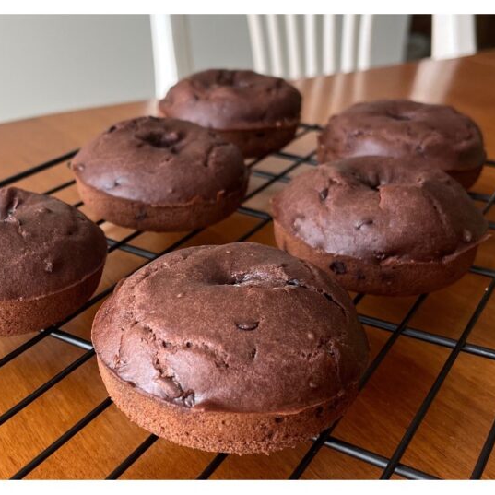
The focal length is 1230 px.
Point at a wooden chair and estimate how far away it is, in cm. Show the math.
Pixel: (312, 42)
Opposite edges: (153, 51), (473, 34)
Size in the image = sqrt((473 - 153)**2 + (51 - 34)**2) = 320 px
Physical size ~ 42.0 cm
Depth = focal length * physical size / size in the image = 1230 * 42.0 / 320 = 161.4 cm
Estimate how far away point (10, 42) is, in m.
1.884
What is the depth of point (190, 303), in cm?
72.5
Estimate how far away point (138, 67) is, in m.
2.124
